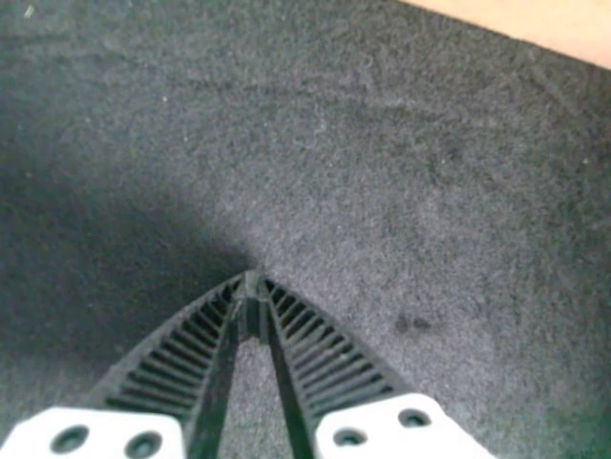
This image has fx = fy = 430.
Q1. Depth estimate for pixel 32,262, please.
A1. About 11.3 centimetres.

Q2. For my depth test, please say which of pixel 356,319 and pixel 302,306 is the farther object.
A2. Pixel 356,319 sits farther back.

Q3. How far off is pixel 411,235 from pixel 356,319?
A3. Roughly 3.1 centimetres in a straight line.

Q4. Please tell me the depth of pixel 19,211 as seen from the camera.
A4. Maybe 11.3 centimetres.

